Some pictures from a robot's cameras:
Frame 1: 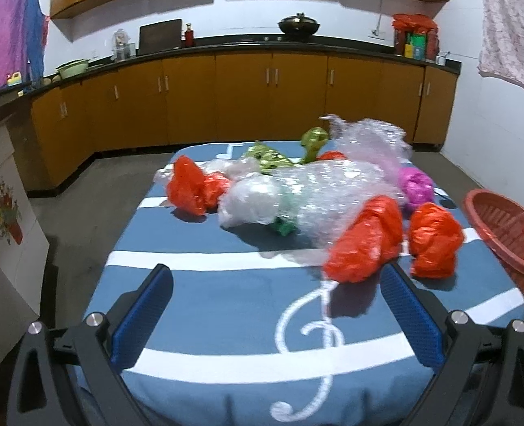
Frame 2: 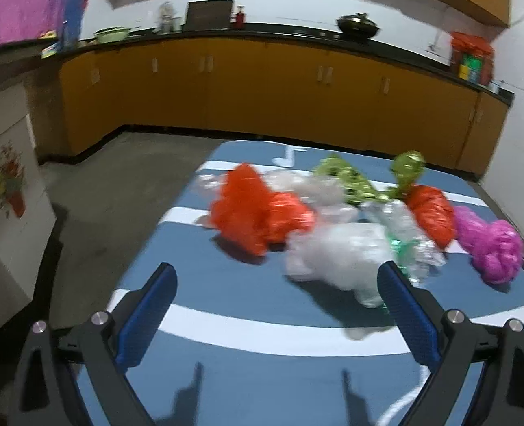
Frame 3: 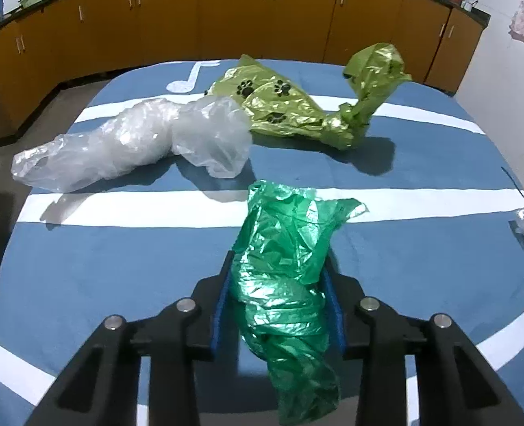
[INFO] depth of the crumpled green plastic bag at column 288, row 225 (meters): 0.12
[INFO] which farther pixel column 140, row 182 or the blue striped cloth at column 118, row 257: pixel column 140, row 182
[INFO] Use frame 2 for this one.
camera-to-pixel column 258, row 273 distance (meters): 0.25
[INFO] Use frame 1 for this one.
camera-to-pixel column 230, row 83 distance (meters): 1.50
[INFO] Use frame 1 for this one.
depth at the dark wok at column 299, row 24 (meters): 1.36
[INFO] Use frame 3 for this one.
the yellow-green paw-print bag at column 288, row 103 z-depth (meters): 0.18
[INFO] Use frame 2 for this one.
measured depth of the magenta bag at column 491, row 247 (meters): 0.22
